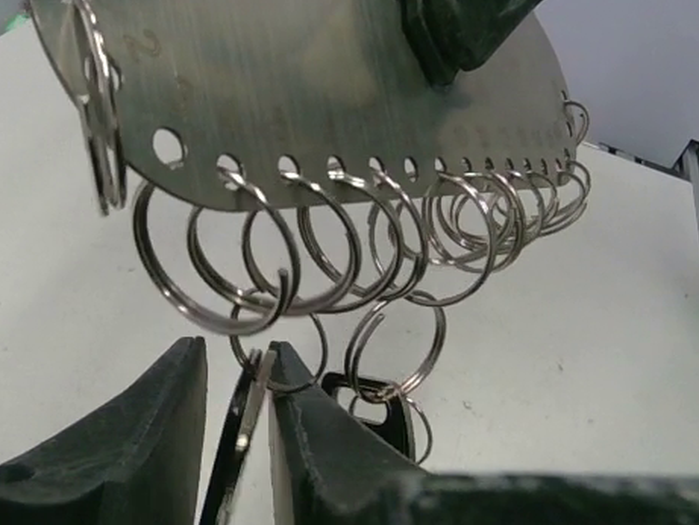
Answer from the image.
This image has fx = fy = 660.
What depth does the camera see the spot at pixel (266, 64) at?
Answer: Its depth is about 85mm.
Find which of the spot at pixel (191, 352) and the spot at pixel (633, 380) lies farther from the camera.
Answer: The spot at pixel (633, 380), it's more distant.
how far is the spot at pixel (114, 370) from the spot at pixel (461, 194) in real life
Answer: 323mm
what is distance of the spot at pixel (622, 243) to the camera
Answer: About 626mm from the camera.
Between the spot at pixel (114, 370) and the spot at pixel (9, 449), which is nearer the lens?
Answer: The spot at pixel (9, 449), it seems.
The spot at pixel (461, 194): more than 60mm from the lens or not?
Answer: Yep
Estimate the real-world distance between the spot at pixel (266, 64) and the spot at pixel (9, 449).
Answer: Approximately 331mm.
